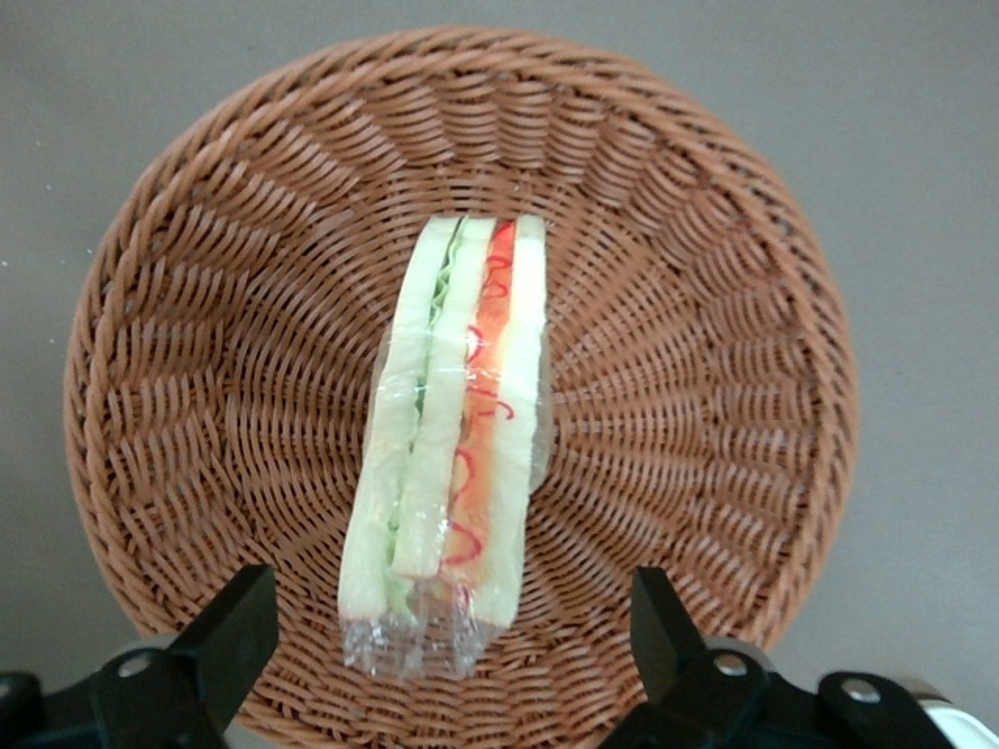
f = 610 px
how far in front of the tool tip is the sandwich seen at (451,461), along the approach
12mm

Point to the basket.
(202,344)

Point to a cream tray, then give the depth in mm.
I can't tell, because I don't see any cream tray.

